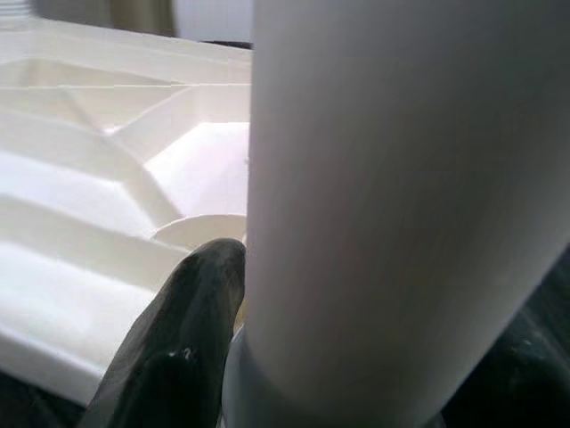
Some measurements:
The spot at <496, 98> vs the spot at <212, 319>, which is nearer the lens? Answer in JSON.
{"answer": "spot at <496, 98>"}
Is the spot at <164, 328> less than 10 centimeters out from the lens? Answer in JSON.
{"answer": true}
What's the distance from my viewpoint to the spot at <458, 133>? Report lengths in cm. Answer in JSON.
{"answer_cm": 4.3}
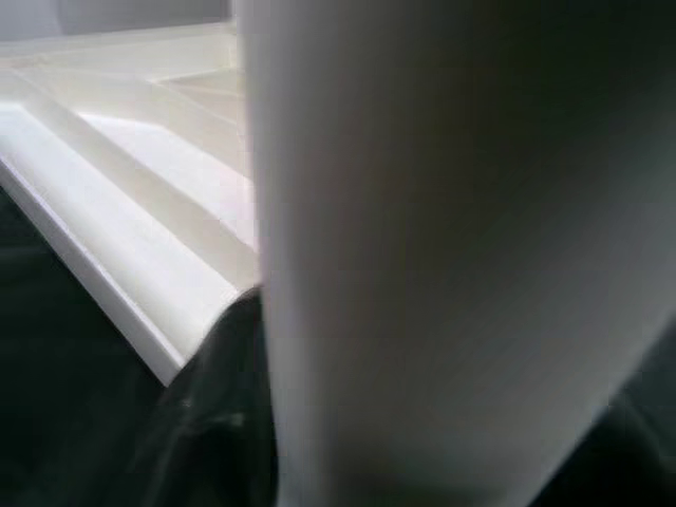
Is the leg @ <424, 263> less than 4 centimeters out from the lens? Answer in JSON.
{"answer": false}
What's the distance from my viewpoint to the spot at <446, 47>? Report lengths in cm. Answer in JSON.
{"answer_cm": 7.0}
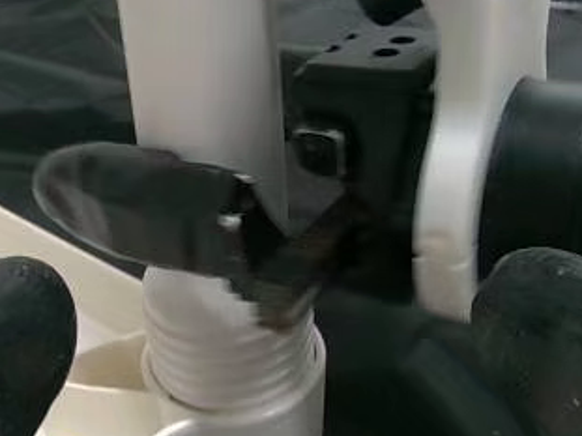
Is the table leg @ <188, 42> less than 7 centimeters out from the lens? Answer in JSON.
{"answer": false}
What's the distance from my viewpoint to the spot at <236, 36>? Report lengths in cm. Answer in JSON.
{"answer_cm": 16.2}
